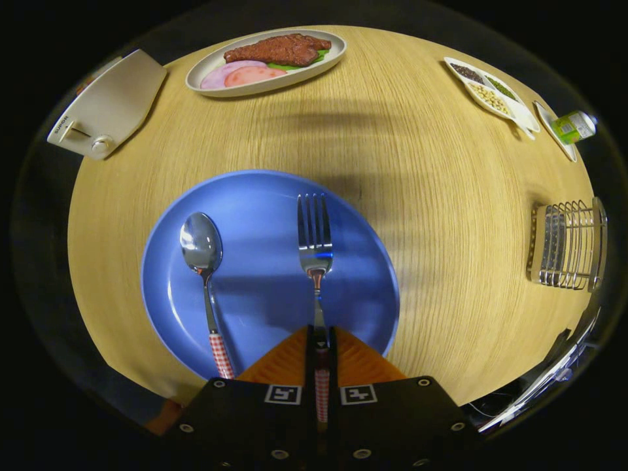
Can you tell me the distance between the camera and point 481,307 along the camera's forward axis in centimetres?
15.1

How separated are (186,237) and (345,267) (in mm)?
133

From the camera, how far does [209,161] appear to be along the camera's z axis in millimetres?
177

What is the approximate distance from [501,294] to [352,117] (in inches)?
9.88

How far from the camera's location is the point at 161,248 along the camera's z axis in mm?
148

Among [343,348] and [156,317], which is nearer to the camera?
[343,348]

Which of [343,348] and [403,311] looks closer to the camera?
[343,348]

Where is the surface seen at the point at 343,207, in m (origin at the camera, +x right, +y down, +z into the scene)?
(0.018, -0.021, 0.135)

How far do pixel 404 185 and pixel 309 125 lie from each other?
10.4cm

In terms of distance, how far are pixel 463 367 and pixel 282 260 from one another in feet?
0.788

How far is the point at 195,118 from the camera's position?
18.2 cm

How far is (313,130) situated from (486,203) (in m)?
0.181

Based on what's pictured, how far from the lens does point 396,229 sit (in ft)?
0.532

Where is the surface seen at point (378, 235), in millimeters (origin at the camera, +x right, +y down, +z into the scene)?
(51, -1, 163)

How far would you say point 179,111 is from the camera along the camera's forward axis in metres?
0.184

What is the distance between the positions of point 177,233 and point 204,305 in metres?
0.075

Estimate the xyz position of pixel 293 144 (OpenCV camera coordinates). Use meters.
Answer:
(-0.019, -0.091, 0.171)

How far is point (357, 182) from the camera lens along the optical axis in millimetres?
166

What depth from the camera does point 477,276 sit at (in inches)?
6.03

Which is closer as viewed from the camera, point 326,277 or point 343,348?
point 343,348

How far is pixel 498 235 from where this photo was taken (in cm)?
15.3
